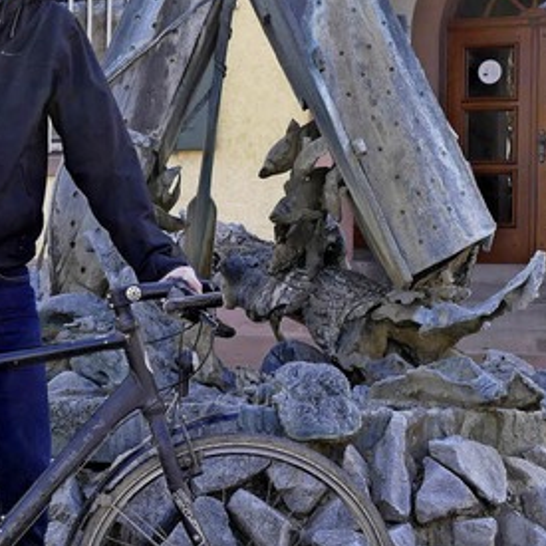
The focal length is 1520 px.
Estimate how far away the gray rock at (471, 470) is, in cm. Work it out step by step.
Endpoints: (430, 440), (504, 503)
Physical size: about 26.2 cm
Apparent size = sqrt((504 - 430)^2 + (503 - 440)^2) = 97 px
Depth = focal length * physical size / apparent size = 1520 * 26.2 / 97 = 410.6 cm
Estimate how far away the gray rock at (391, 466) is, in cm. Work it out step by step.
Endpoints: (393, 411), (393, 521)
Physical size: about 29.2 cm
Apparent size = 521 - 411 = 110 px
Depth = focal length * physical size / apparent size = 1520 * 29.2 / 110 = 403.5 cm
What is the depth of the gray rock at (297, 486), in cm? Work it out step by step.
Endpoints: (268, 469), (318, 505)
Physical size: about 13.1 cm
Apparent size = sqrt((318 - 268)^2 + (505 - 469)^2) = 62 px
Depth = focal length * physical size / apparent size = 1520 * 13.1 / 62 = 321.2 cm
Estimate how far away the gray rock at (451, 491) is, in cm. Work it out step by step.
Endpoints: (413, 506), (481, 506)
Physical size: about 17.8 cm
Apparent size = 481 - 413 = 68 px
Depth = focal length * physical size / apparent size = 1520 * 17.8 / 68 = 397.9 cm
